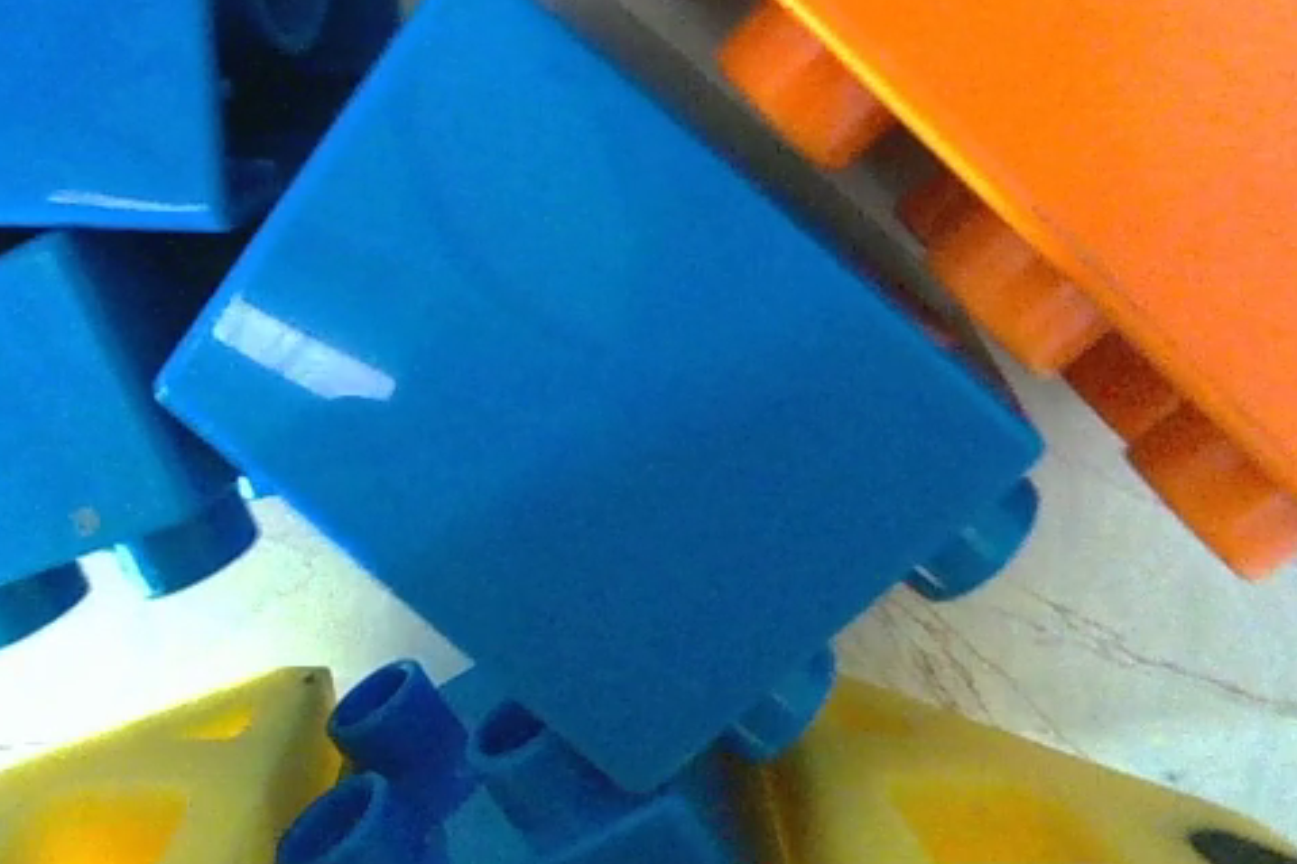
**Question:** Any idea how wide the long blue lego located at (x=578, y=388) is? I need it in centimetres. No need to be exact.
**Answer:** Around 4 cm across.

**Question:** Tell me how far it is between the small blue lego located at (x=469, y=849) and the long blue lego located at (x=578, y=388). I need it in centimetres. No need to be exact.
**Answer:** Just about 3 cm.

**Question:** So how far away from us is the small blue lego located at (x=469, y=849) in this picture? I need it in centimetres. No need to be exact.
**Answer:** 7 cm or so.

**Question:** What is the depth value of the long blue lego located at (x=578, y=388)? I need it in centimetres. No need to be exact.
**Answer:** It's about 6 cm away.

